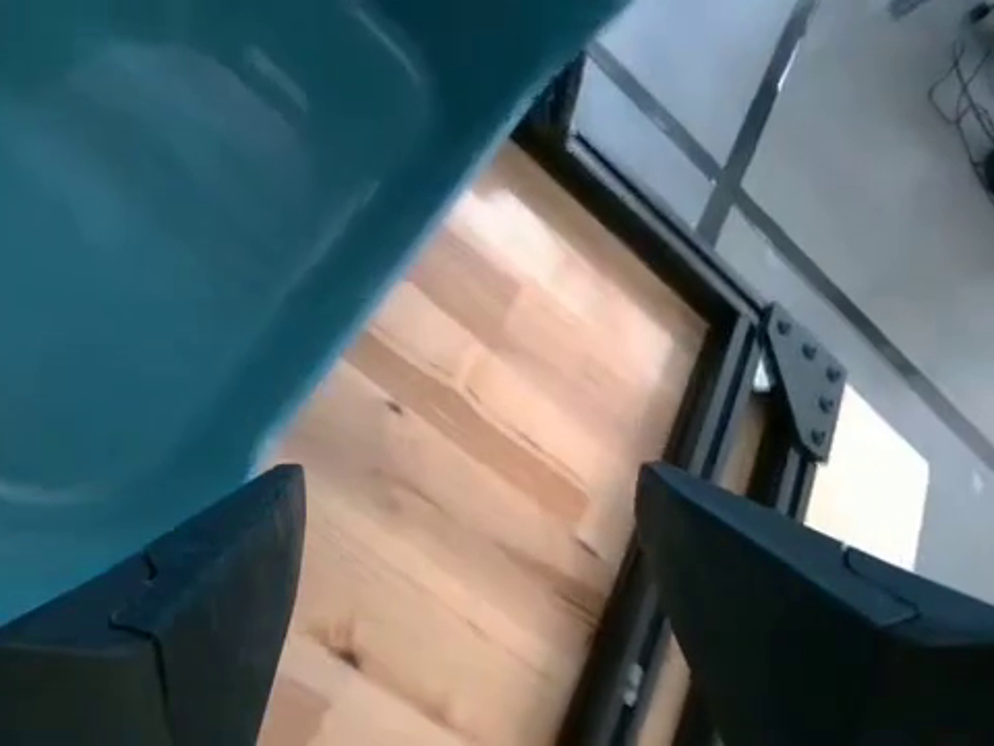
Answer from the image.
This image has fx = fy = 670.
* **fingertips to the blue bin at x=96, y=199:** 17.9 centimeters.
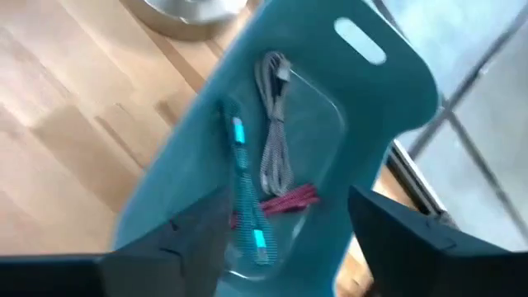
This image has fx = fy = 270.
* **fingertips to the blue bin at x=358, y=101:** 23.0 centimeters.
